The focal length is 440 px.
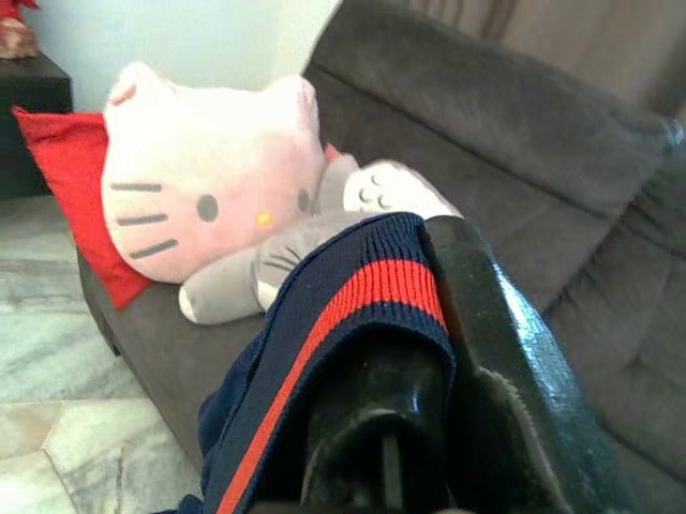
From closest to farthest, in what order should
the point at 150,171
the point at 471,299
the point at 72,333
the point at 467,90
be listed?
1. the point at 471,299
2. the point at 150,171
3. the point at 467,90
4. the point at 72,333

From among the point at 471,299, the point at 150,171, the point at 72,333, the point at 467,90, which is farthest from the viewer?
the point at 72,333

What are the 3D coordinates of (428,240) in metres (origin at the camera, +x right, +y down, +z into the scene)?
(0.015, -0.002, 0.076)

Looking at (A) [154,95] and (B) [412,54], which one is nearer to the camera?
(A) [154,95]

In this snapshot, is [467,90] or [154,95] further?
[467,90]

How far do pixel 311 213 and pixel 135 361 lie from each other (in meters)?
0.42

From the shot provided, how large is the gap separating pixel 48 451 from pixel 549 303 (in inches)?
41.19

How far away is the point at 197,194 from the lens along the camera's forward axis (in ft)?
2.20

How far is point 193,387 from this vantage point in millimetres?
668

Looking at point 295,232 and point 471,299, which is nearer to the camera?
point 471,299

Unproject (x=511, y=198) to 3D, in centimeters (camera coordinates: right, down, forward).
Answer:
(33.3, -10.4, 85.3)

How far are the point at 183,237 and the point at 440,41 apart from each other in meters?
0.70

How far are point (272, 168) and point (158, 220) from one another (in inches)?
8.15

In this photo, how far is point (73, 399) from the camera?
3.259 ft

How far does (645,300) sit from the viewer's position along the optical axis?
0.72m

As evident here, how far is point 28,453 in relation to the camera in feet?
2.88

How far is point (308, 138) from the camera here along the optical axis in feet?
2.74

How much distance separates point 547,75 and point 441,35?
0.25 meters

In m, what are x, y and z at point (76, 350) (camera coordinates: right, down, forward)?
(-0.675, 0.253, 1.100)

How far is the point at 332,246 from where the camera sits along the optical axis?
87 mm

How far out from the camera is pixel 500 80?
0.88 metres

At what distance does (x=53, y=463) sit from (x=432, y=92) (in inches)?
43.19

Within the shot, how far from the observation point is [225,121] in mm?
704
